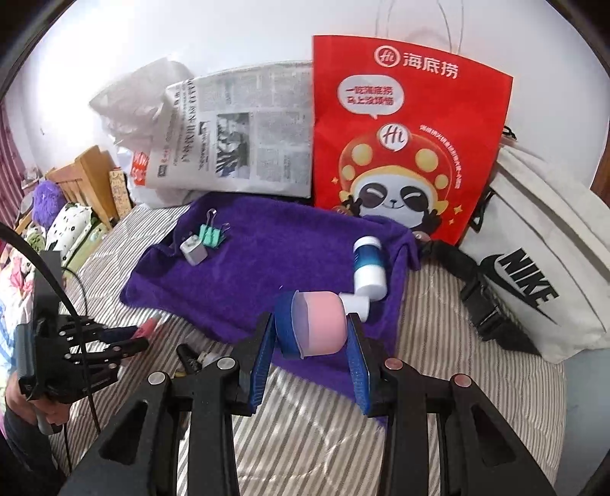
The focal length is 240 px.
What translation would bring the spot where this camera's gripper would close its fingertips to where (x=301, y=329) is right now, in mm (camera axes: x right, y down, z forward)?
(-5, -4, -24)

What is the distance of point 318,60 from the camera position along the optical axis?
7.58 inches

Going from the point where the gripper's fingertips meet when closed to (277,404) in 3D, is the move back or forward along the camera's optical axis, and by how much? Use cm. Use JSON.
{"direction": "forward", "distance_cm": 6.1}

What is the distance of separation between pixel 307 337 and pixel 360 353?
0.102ft

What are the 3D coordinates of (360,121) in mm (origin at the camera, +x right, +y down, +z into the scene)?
(59, -163, 238)

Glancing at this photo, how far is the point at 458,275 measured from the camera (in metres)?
0.281

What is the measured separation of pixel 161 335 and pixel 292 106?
332 mm

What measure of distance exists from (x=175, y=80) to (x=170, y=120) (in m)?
0.126

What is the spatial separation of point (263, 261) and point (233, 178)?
14.5 cm

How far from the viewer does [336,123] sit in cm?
24.9

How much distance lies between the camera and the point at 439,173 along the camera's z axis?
0.237 m

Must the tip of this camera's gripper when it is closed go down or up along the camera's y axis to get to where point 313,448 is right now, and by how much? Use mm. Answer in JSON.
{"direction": "down", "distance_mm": 135}

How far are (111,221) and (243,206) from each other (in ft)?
1.804

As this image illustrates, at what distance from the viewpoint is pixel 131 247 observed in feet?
1.137

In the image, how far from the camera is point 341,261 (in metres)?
0.303

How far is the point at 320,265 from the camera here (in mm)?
300

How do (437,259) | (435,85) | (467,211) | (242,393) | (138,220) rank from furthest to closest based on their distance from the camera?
(138,220) → (437,259) → (467,211) → (435,85) → (242,393)

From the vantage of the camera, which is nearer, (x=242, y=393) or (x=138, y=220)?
(x=242, y=393)

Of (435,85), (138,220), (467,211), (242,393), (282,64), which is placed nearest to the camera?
(242,393)

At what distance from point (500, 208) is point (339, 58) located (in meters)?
0.260

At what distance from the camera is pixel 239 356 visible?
0.258ft

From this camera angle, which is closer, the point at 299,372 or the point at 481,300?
the point at 299,372

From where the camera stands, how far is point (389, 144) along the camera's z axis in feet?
0.792

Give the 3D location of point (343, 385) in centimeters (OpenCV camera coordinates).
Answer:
(2.8, 10.8, 17.8)

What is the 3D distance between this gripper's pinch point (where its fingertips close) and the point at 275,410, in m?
0.126

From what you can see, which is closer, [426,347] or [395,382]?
[395,382]

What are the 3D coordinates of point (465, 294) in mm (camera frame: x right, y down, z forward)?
(201, 45, 251)
